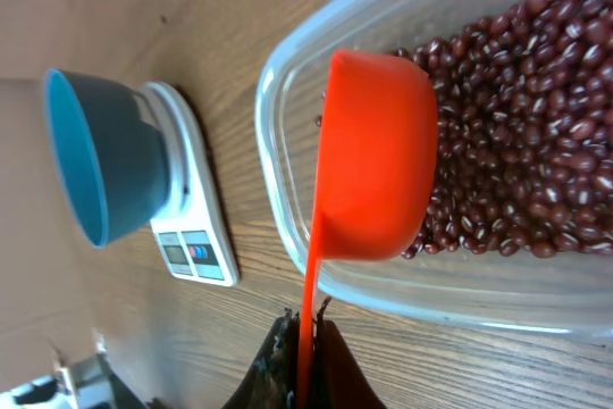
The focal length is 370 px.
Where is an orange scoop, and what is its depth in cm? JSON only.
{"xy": [377, 153], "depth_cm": 8.5}
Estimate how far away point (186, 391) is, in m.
0.58
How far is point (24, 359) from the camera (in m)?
0.93
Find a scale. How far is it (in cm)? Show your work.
Pixel: (187, 226)
Opposite edges: (150, 82), (203, 281)
Size in the image = √((203 − 150)² + (281 − 82)²) = 206 px
Actual size ≈ 21.4 cm
Depth = focal length × actual size / size in the image = 370 × 21.4 / 206 = 38.4 cm
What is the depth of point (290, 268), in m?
0.31
